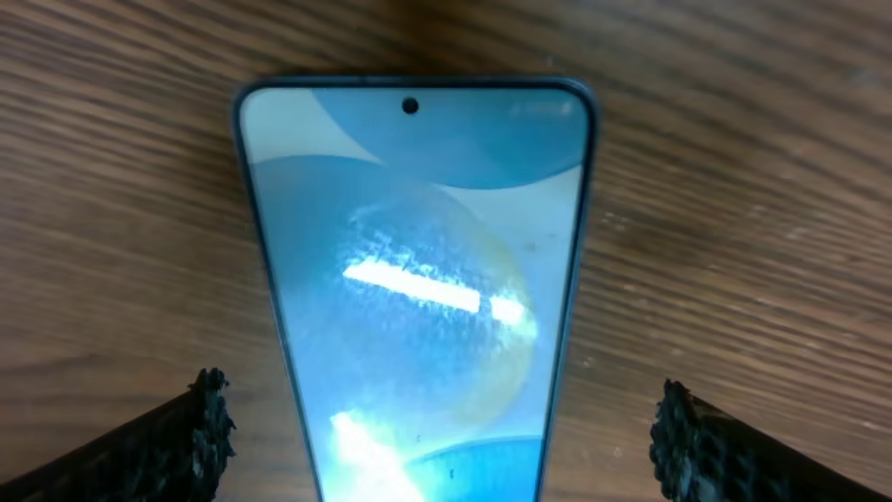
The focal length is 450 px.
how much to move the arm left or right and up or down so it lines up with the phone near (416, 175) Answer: Needs 0.6 centimetres left and 4.4 centimetres up to point at the phone.
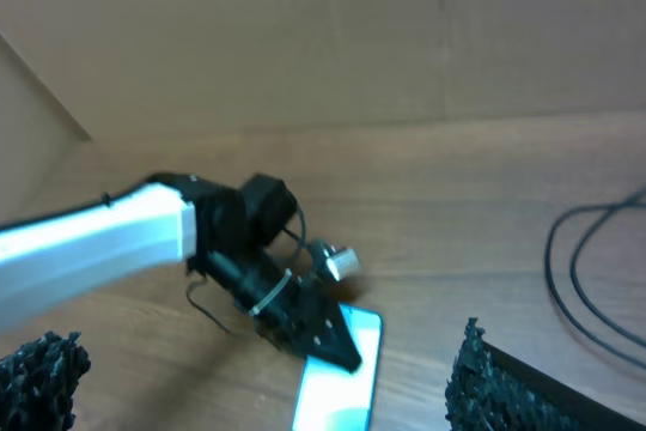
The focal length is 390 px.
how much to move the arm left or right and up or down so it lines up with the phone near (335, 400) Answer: Needs 7.1 centimetres right and 29.1 centimetres down to point at the phone.
